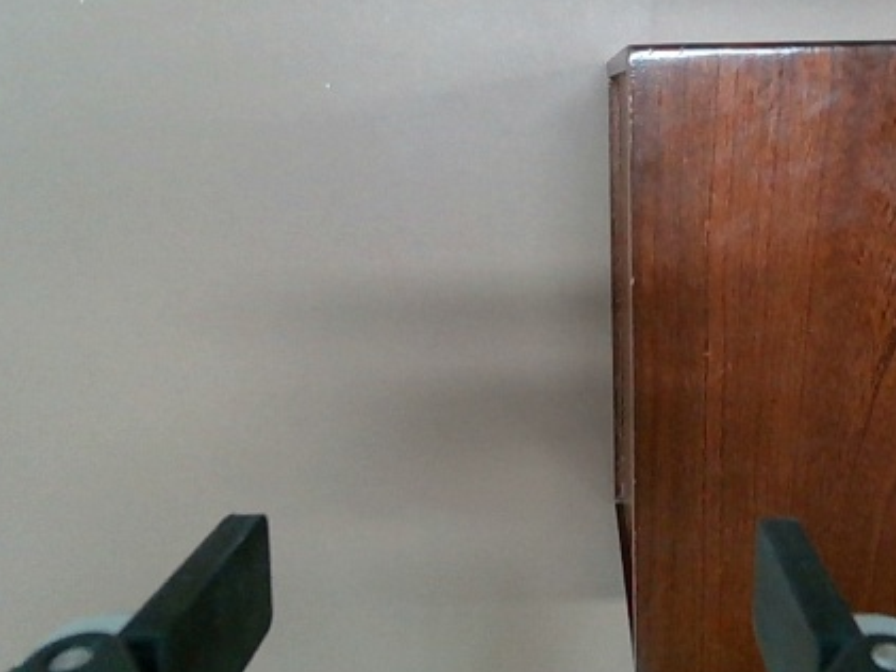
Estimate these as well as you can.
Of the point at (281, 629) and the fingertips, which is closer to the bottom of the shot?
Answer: the point at (281, 629)
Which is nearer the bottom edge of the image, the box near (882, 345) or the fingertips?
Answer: the fingertips
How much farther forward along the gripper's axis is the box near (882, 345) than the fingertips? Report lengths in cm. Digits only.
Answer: 24
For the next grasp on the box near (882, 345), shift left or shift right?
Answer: right
